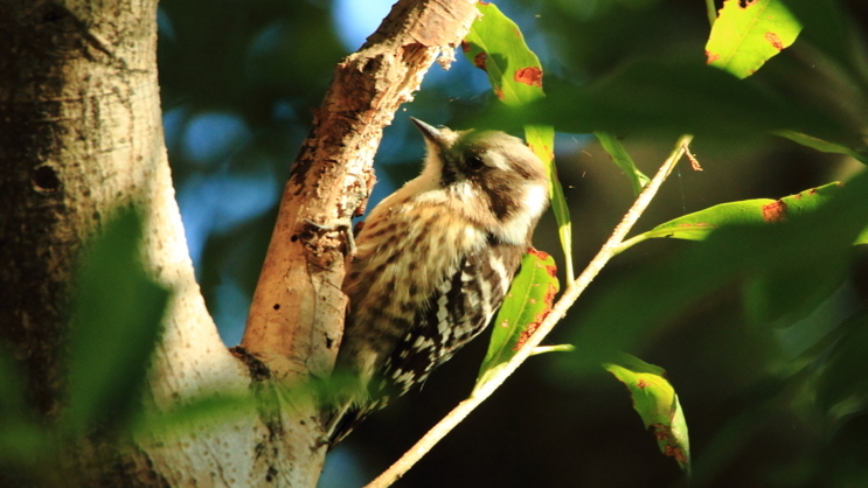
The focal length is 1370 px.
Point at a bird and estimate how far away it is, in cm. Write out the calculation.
Location: (434, 264)
Edge pixels: (328, 444), (511, 136)
Apparent span = sqrt((511 - 328)**2 + (444 - 136)**2) = 358 px
Real span ~ 14.3 cm
Depth = focal length * real span / apparent span = 1370 * 14.3 / 358 = 54.7 cm
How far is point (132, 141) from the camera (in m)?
0.323
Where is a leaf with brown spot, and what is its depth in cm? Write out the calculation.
Location: (521, 311)
Edge pixels: (478, 389), (549, 255)
Apparent span = sqrt((549 - 478)**2 + (389 - 255)**2) = 152 px
Real span ~ 4.3 cm
Depth = focal length * real span / apparent span = 1370 * 4.3 / 152 = 38.8 cm
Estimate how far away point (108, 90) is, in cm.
31.9
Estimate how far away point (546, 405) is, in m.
0.655
